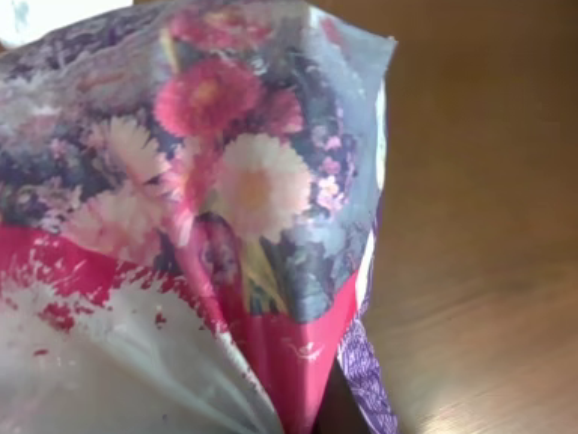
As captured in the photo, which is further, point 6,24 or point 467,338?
point 467,338

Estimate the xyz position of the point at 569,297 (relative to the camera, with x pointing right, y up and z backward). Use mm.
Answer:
(308, -88, -529)

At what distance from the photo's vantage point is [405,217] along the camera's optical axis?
460 millimetres

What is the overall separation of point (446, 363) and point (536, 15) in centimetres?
46.9

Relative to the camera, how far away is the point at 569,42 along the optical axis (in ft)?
2.091

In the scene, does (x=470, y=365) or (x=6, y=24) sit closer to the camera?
(x=6, y=24)

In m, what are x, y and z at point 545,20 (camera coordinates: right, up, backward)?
(0.338, 0.258, -0.626)

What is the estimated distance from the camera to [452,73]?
0.530 meters

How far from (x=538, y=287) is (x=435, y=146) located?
0.185 m

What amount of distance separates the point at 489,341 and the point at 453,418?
8.3cm

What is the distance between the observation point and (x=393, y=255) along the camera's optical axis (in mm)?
446

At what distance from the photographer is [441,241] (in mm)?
471

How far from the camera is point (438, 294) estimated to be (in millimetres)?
457

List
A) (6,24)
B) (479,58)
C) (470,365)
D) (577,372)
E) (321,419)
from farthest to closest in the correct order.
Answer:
(479,58)
(577,372)
(470,365)
(6,24)
(321,419)

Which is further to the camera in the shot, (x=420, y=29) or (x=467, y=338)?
(x=420, y=29)

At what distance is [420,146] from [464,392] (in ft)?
0.773

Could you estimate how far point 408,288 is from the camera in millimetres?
444

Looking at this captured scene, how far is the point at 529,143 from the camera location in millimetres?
557

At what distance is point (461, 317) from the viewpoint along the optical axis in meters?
0.462

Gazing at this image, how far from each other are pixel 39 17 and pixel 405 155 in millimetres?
328

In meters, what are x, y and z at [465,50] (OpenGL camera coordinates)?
(0.202, 0.190, -0.548)

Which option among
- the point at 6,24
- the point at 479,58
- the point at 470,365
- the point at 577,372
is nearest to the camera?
the point at 6,24

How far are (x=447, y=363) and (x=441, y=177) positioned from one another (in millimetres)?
180
